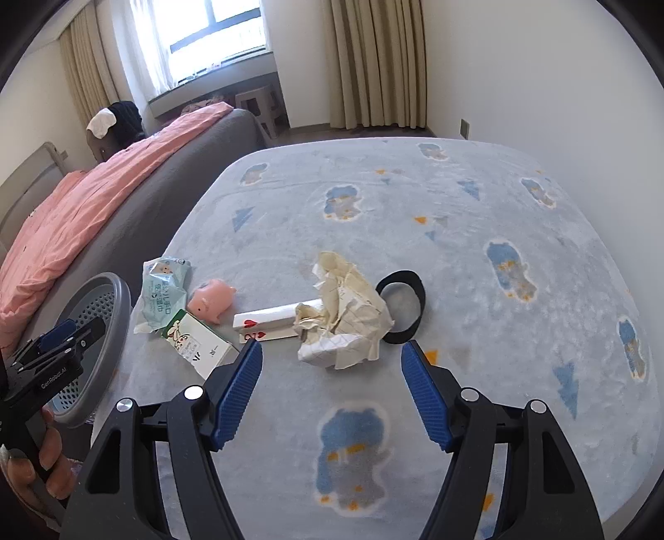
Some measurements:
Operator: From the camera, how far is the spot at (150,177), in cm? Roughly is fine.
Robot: 54
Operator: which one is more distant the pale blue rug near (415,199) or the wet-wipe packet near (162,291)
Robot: pale blue rug
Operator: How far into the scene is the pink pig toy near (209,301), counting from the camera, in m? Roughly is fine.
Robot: 0.22
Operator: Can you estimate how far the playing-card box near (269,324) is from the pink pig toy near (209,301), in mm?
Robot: 63
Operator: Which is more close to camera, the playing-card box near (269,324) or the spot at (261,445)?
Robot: spot at (261,445)
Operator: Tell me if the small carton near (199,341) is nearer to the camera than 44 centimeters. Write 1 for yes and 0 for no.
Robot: 1
